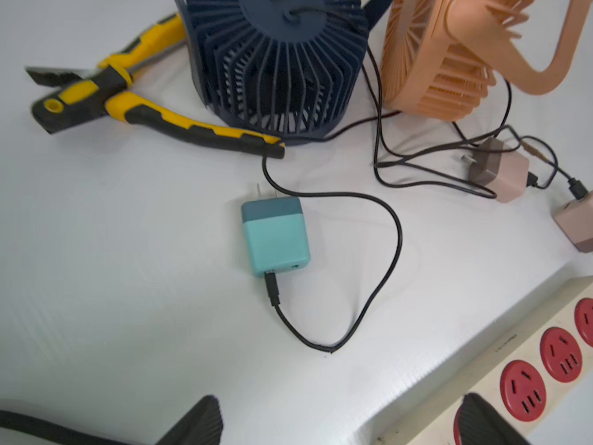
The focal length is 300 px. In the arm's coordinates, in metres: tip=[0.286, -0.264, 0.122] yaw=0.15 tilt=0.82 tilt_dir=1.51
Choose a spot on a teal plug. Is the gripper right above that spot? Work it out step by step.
Teal plug: pixel (274, 220)
Going straight down, the gripper lands at: (303, 378)
Error right in the image: about -0.027 m
Error up in the image: about 0.095 m
Image right, in the arm's axes = (cos(yaw), sin(yaw)) = (cos(0.15), sin(0.15)) = (0.989, 0.149)
Image up, in the arm's axes = (-sin(yaw), cos(yaw)) = (-0.149, 0.989)
Move = error right * image right + error up * image up = -0.027 * (0.989, 0.149) + 0.095 * (-0.149, 0.989) = (-0.041, 0.090) m
New position = tip + move = (0.286, -0.264) + (-0.041, 0.090) = (0.245, -0.174) m
Length of the move = sqrt((-0.041)^2 + 0.090^2) = 0.099 m
Lined up (within 0.02 m)? 0.099 >= 0.02, so no
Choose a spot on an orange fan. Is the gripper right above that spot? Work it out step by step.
Orange fan: pixel (448, 36)
Going straight down, the gripper lands at: (303, 378)
Error right in the image: about 0.071 m
Error up in the image: about 0.189 m
Image right, in the arm's axes = (cos(yaw), sin(yaw)) = (cos(0.15), sin(0.15)) = (0.989, 0.149)
Image up, in the arm's axes = (-sin(yaw), cos(yaw)) = (-0.149, 0.989)
Move = error right * image right + error up * image up = 0.071 * (0.989, 0.149) + 0.189 * (-0.149, 0.989) = (0.042, 0.198) m
New position = tip + move = (0.286, -0.264) + (0.042, 0.198) = (0.328, -0.066) m
Length of the move = sqrt(0.042^2 + 0.198^2) = 0.202 m
Lined up (within 0.02 m)? 0.202 >= 0.02, so no
